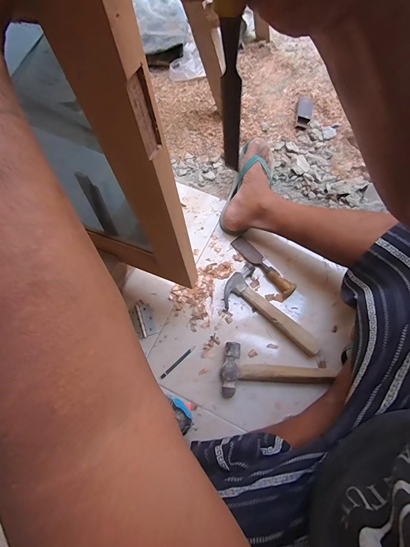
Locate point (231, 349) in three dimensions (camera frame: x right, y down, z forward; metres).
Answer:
(0.057, 0.164, 0.609)

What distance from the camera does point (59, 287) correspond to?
0.141 meters

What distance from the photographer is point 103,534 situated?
115 millimetres

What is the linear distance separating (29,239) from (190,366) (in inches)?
21.15

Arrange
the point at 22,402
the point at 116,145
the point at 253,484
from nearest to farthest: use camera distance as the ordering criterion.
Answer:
the point at 22,402 → the point at 116,145 → the point at 253,484

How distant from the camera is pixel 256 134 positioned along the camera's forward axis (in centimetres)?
85.8

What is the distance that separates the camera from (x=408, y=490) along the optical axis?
236 millimetres

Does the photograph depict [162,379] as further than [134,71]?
Yes

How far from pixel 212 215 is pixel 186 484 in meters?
0.677

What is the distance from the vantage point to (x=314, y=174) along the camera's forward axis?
30.36 inches

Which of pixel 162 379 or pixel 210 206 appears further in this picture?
pixel 210 206

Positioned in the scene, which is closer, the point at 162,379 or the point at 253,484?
the point at 253,484

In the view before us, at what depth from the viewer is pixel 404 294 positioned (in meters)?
0.491

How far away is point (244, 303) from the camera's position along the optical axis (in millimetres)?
679

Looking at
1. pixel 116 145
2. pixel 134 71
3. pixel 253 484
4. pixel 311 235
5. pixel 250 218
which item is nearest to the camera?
pixel 134 71

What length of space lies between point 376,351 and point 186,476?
0.455 metres

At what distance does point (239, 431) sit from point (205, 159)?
0.729 m

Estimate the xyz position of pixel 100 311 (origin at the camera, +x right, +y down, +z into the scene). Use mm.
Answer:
(-58, 21, 157)

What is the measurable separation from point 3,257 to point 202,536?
0.158 metres

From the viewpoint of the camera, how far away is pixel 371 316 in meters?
0.514

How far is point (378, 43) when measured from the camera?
0.160 meters

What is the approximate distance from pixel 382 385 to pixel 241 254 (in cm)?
40.0

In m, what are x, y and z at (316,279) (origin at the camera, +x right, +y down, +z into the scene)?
(0.277, 0.016, 0.698)
